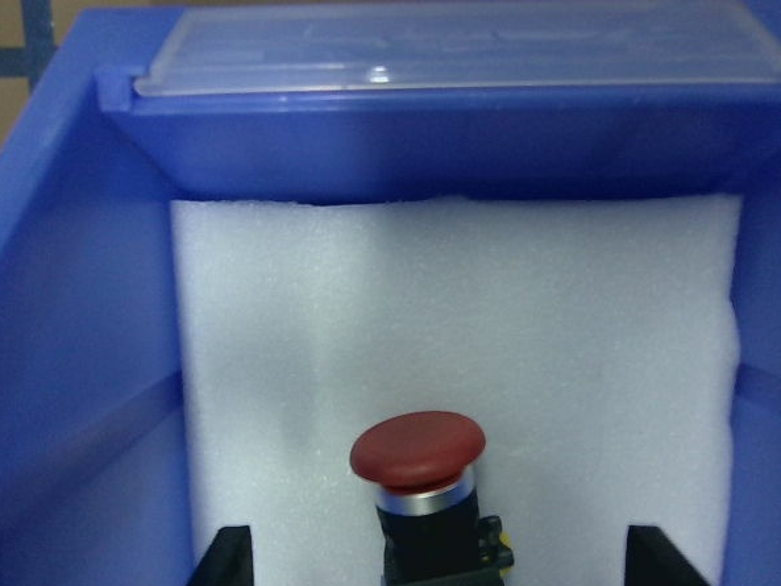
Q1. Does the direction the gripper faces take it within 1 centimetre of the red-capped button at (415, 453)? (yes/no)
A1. No.

